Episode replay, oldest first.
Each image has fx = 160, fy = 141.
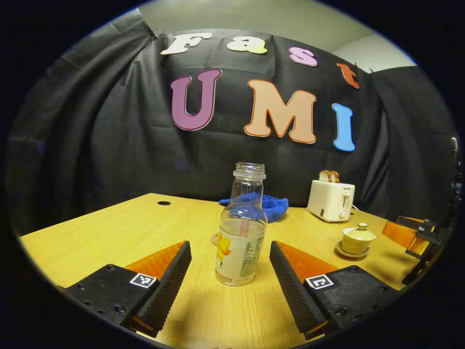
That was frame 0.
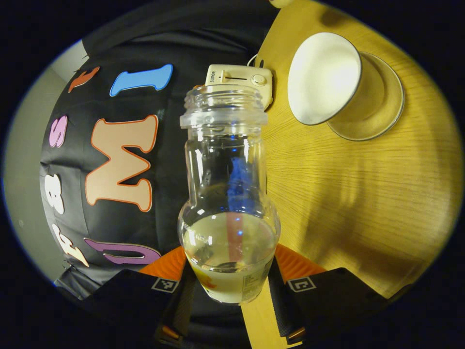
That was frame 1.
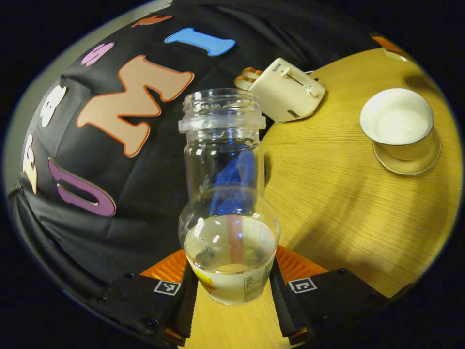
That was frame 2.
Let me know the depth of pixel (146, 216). About 45.0 cm.
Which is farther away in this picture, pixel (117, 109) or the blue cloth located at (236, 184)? Pixel (117, 109).
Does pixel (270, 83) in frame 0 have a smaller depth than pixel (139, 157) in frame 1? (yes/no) No.
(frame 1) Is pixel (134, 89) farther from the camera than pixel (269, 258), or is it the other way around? Pixel (134, 89).
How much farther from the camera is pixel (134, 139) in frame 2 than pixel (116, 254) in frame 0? 19.5 cm.
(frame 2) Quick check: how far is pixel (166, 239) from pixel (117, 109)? About 53.4 cm.
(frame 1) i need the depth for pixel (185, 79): About 42.0 cm.
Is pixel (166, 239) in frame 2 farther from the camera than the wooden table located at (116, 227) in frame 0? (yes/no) Yes.
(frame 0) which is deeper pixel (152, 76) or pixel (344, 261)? Pixel (152, 76).
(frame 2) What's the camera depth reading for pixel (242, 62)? About 39.1 cm.
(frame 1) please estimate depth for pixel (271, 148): About 34.5 cm.
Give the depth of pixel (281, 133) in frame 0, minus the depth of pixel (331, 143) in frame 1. 45.2 cm.
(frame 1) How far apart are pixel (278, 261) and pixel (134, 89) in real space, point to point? About 65.9 cm.
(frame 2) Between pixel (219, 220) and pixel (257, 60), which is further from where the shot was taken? Pixel (257, 60).
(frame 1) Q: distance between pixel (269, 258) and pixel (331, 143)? About 14.8 cm.
